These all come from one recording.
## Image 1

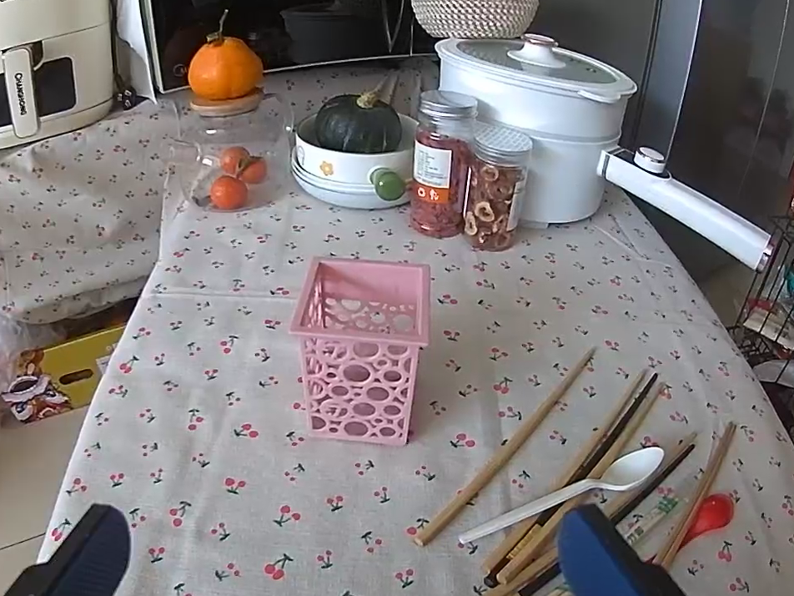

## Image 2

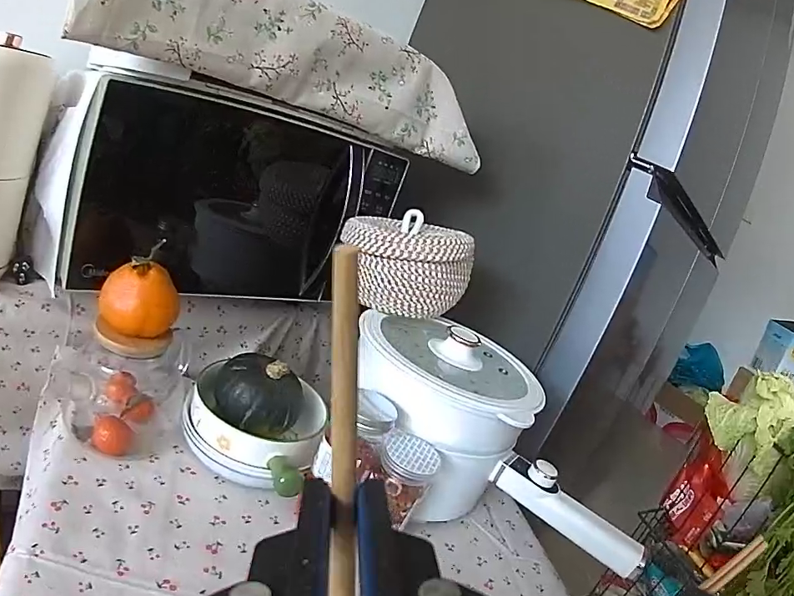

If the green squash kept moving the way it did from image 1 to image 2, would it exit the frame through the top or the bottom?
The bottom.
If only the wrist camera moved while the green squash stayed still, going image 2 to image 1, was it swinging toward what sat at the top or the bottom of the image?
The bottom.
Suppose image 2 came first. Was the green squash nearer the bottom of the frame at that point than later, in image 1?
Yes.
